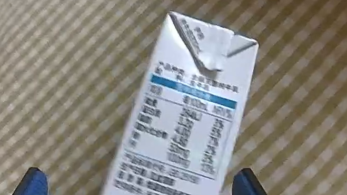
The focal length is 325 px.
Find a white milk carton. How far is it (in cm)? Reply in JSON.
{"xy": [166, 165], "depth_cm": 10.4}
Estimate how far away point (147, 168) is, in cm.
10.4
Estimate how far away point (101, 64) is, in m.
0.194
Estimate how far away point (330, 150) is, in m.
0.135
